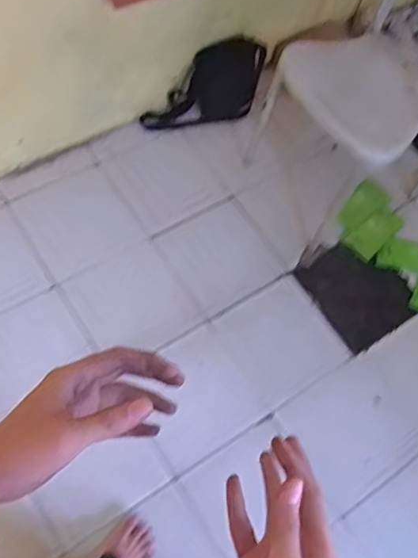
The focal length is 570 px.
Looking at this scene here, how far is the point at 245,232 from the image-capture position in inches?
65.76

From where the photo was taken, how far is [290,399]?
1.473 m

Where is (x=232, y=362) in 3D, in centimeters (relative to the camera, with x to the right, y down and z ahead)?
(6.1, 21.9, 148.9)

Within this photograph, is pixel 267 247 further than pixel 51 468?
Yes

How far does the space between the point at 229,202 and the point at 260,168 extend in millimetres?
161

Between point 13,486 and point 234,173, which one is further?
point 234,173

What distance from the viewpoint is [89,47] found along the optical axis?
4.558 feet

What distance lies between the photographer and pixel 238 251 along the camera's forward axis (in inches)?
64.31

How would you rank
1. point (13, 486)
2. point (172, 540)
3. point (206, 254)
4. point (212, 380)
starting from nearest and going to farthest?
point (13, 486) < point (172, 540) < point (212, 380) < point (206, 254)

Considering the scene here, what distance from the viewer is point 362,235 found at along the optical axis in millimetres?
1692

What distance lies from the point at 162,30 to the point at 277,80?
0.329 meters

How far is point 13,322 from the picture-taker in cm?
147.1

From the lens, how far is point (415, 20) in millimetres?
2083

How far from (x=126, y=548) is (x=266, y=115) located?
45.53 inches

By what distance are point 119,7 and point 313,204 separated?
77.1cm

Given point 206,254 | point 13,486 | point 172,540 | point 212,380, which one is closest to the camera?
point 13,486

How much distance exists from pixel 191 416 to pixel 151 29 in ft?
3.258

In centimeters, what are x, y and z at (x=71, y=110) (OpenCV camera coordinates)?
(-37.7, -46.1, 155.1)

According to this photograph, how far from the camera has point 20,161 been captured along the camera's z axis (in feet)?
5.303

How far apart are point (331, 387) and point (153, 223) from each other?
0.675 meters

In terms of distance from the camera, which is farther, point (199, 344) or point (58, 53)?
point (199, 344)

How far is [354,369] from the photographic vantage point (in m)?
1.532

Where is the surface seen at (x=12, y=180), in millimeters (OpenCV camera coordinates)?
(-572, -287, 1640)
